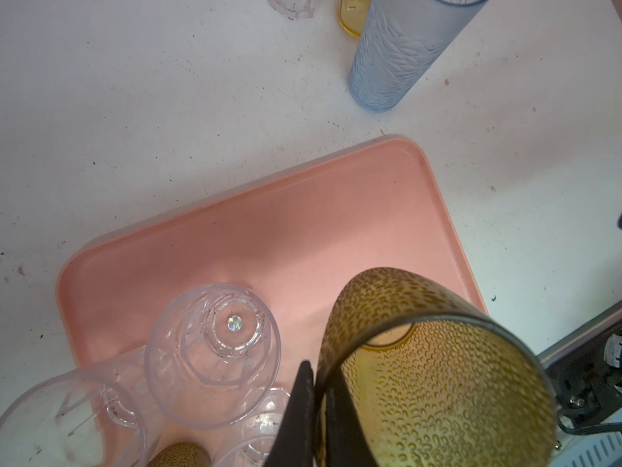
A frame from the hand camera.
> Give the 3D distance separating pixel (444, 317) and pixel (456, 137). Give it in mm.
308 mm.
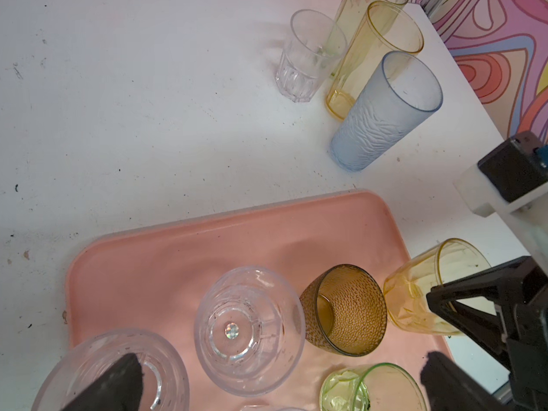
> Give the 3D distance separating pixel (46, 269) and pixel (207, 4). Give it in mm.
422 mm.
